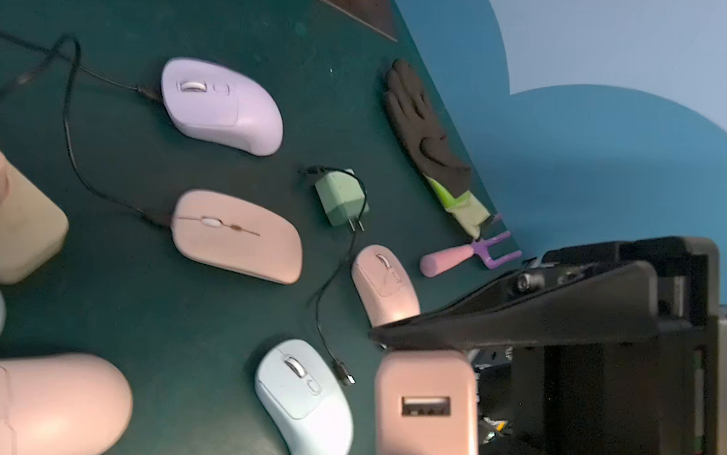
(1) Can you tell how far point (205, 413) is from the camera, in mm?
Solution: 302 mm
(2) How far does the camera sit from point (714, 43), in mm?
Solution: 528 mm
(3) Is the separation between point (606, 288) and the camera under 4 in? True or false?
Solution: False
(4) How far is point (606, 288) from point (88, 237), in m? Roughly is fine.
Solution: 0.31 m
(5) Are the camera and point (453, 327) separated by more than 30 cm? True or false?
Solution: False
